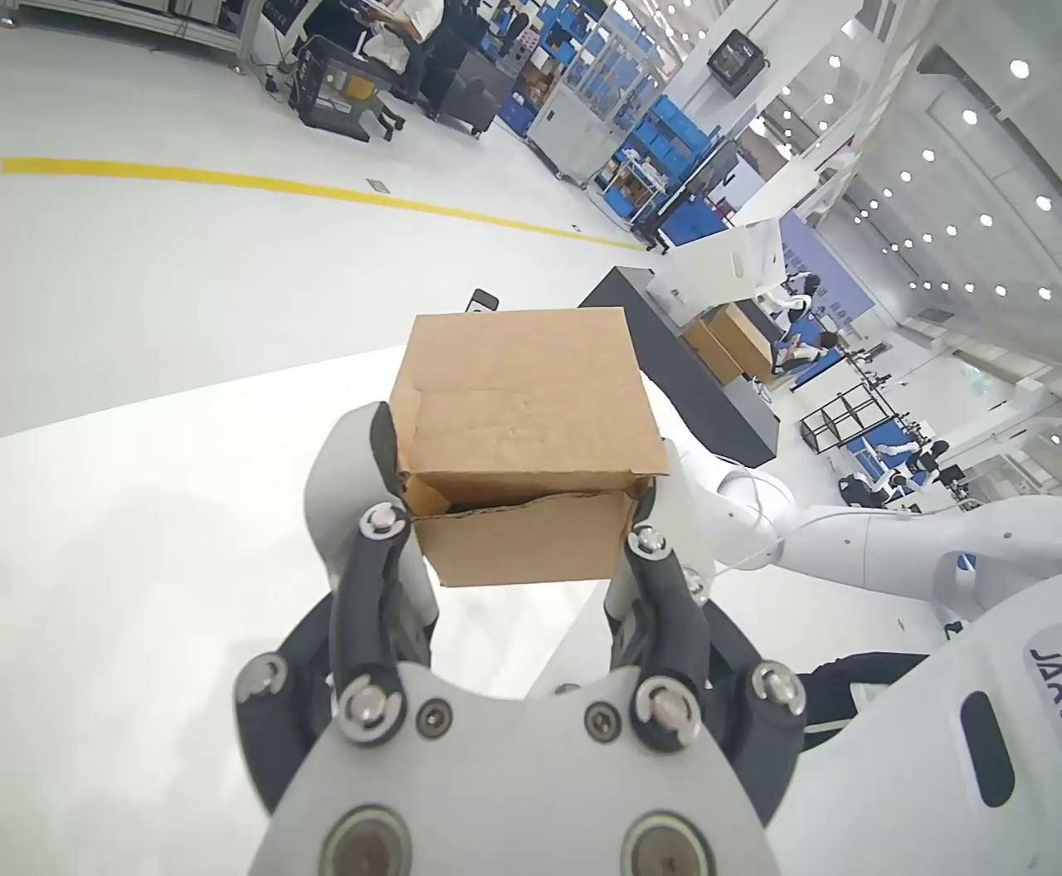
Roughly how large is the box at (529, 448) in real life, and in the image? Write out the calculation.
Actual size ~ 9.6 cm
Endpoints: (522, 312), (537, 580)
Apparent size = sqrt((537 - 522)**2 + (580 - 312)**2) = 268 px
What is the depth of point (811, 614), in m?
2.923
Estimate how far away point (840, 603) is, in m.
3.360
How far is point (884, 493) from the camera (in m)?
5.127
